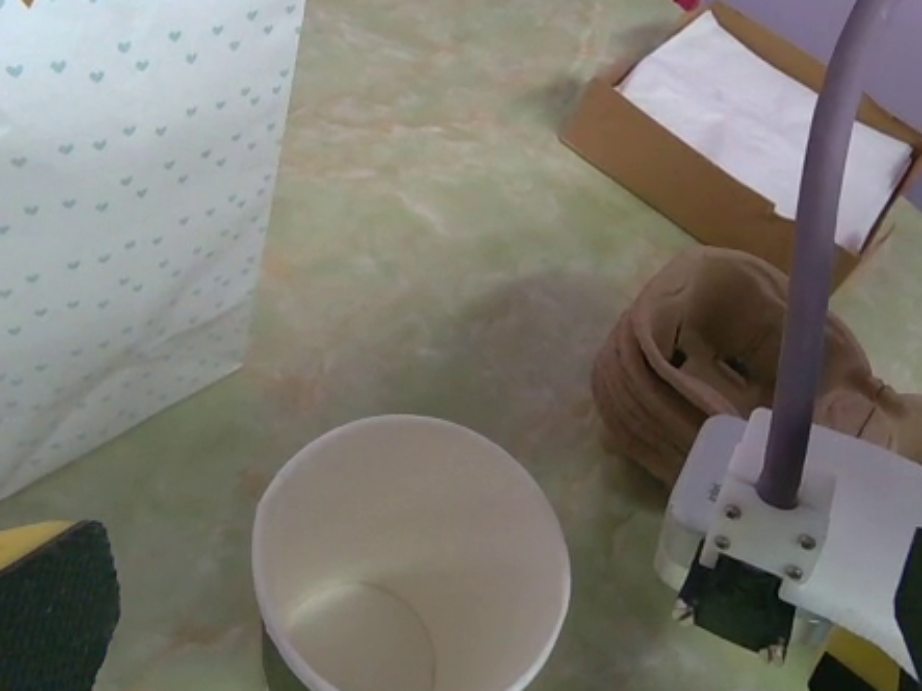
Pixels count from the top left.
To move the bunting-print gift bag located at column 59, row 115 farther from the middle of the picture, which way would it have to go, left or right?
1) left
2) right
1)

After exchanging the two side halves of this picture, would the right half contain the bunting-print gift bag located at column 59, row 115?
1) no
2) yes
2)

